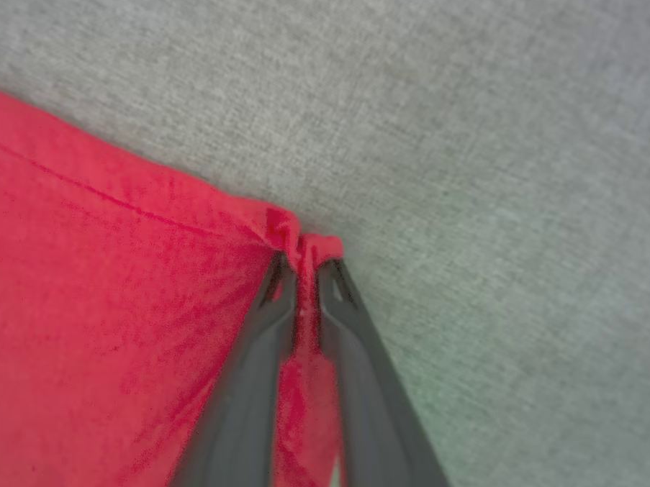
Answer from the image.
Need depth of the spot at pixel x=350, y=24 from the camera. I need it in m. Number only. 0.081
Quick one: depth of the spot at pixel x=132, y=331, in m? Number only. 0.094
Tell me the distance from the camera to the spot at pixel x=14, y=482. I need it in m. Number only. 0.100
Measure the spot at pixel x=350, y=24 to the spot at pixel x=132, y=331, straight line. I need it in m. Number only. 0.097
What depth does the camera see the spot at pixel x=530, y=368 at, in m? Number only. 0.100
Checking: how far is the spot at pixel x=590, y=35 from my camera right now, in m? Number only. 0.086
